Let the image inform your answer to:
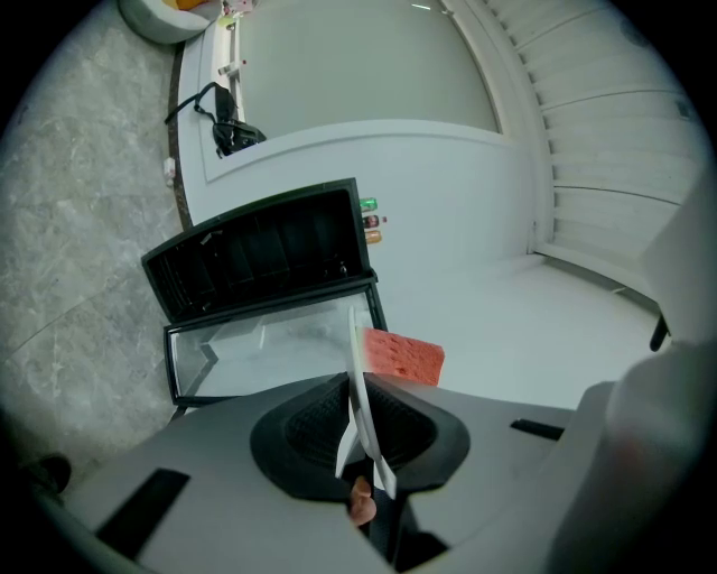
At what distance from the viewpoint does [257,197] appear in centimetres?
77.8

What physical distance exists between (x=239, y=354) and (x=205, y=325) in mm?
318

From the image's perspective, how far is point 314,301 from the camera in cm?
64.1

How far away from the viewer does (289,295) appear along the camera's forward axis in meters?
0.648

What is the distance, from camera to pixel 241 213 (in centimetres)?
55.1

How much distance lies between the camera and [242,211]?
1.808 feet

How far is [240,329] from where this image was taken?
834mm

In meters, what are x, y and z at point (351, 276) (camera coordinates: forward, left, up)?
(0.679, 0.035, 0.050)

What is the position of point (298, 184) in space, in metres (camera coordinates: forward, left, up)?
(0.788, 0.326, 0.556)

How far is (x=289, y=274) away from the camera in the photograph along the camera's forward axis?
86.6cm

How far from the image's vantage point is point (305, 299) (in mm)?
643

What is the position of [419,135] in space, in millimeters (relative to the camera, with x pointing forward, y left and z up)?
(761, -350, 905)

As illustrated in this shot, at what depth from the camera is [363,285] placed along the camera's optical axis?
0.643m
